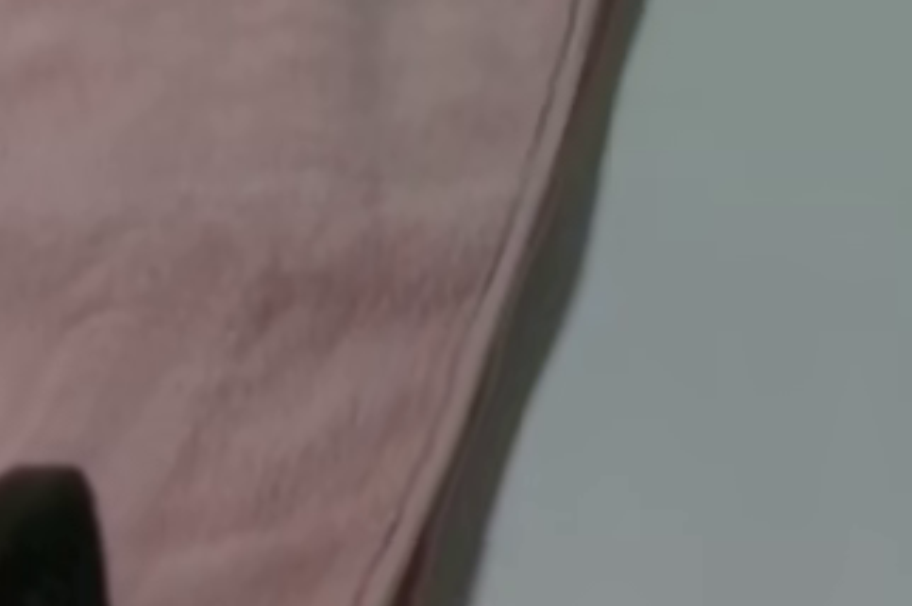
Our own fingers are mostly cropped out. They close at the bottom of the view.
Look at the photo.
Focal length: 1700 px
What side-to-side motion aligns the claw with the plush towel at (196, 46) in mm? No need to be exact.
Answer:
Left: 147 millimeters
Is the plush towel at (196, 46) beyond where the jaws end up after a 900 millimeters advance along their pointing direction? Write 1 for yes and 0 for no.
Answer:
0
